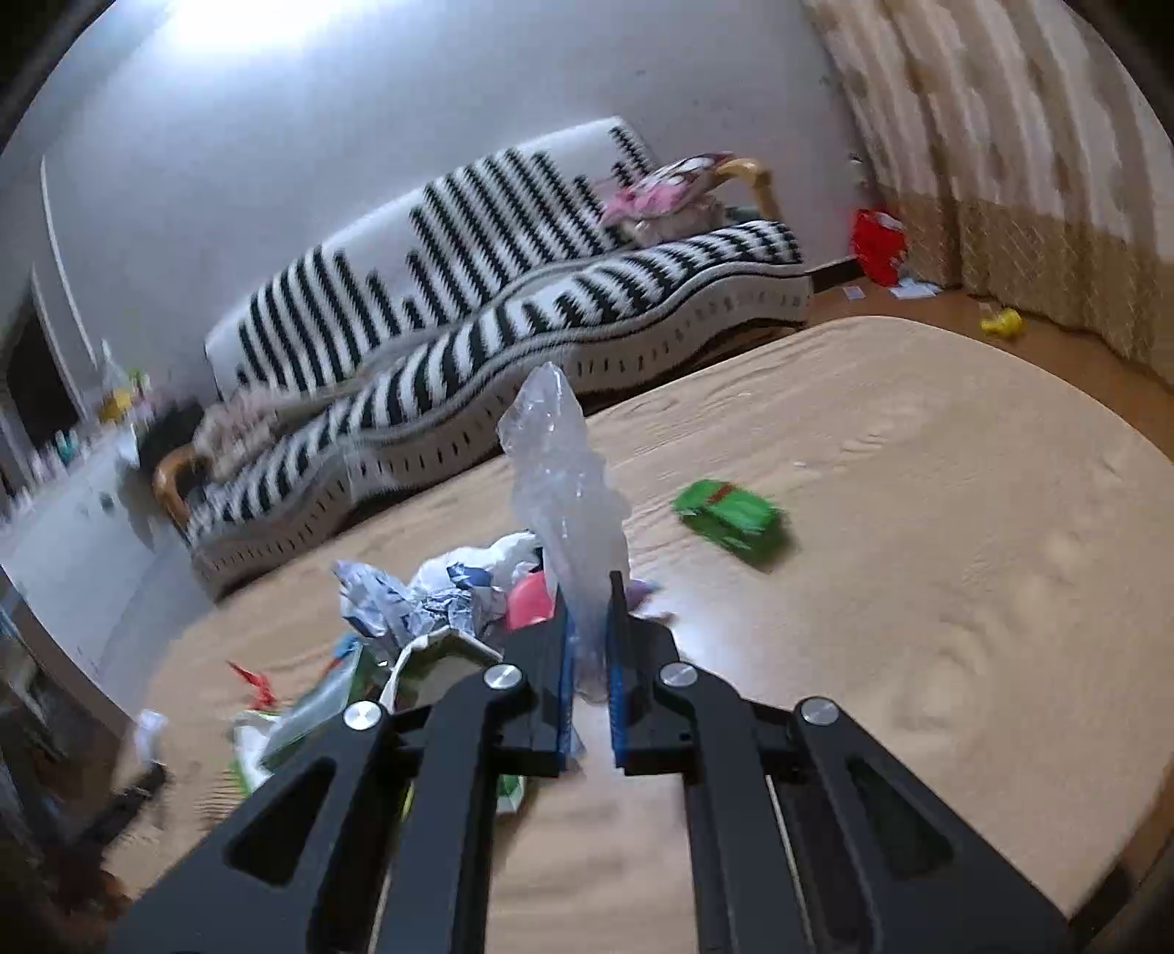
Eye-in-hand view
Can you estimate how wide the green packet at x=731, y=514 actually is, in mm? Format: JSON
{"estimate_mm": 39}
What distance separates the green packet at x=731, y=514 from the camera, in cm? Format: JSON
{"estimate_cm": 25.2}
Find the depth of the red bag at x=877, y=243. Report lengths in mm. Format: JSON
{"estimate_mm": 1489}
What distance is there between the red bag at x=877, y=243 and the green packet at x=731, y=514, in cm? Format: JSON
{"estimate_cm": 202.8}
